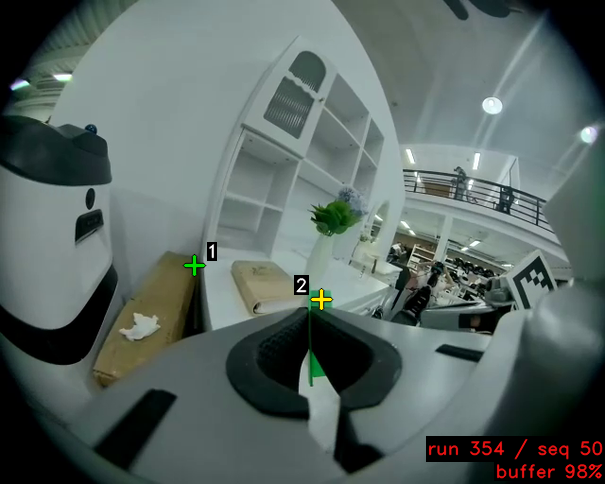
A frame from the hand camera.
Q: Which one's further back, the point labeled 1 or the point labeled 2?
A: The point labeled 1.
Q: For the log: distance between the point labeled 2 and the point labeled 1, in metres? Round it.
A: 0.7 meters.
